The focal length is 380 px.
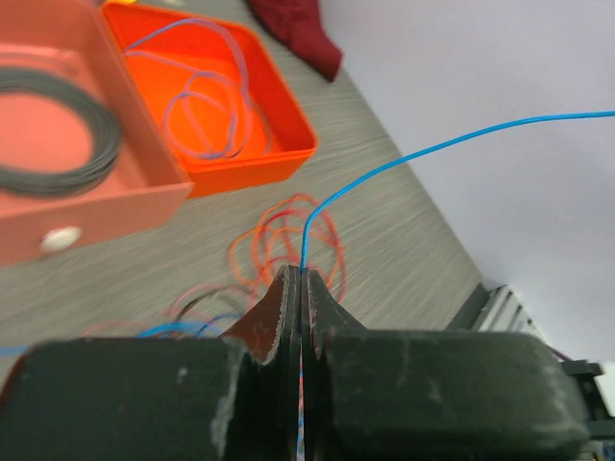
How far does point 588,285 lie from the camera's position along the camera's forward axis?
583 mm

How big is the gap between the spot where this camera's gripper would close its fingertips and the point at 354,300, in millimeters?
294

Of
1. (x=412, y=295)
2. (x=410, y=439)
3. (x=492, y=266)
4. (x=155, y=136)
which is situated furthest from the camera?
(x=492, y=266)

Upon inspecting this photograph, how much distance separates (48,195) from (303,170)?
28.3 cm

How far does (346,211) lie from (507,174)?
0.300 meters

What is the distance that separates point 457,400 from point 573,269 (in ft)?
2.266

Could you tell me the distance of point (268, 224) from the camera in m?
0.406

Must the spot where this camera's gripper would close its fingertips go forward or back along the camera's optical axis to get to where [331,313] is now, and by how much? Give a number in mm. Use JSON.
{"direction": "back", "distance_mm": 54}

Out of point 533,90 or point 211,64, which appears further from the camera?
point 533,90

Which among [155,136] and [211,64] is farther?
[211,64]

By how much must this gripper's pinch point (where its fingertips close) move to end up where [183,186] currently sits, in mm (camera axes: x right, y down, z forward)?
(-90, -52, 133)

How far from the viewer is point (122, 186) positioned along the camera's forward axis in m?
0.323

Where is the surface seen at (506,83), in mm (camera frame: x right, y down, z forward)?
(305, -230, 574)

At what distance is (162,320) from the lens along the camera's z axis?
29.3cm

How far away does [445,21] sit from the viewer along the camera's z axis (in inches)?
23.80

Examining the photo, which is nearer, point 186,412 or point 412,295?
point 186,412

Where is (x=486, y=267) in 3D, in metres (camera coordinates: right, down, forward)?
(0.316, 0.062, 0.666)

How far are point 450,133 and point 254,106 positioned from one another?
0.354 metres

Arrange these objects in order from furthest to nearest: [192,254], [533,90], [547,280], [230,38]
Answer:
[547,280] > [533,90] > [230,38] > [192,254]

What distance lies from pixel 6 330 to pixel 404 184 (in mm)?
543

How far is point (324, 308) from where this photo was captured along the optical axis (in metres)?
0.098

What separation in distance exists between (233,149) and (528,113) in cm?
45.2

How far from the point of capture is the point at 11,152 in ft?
0.922

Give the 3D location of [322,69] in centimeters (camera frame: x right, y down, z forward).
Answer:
(2.3, -26.7, 61.6)

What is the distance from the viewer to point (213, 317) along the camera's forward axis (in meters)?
0.319

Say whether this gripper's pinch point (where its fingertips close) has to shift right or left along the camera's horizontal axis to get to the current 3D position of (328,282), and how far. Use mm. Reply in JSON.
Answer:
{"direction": "right", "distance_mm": 25}

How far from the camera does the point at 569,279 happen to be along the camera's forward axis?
0.595m
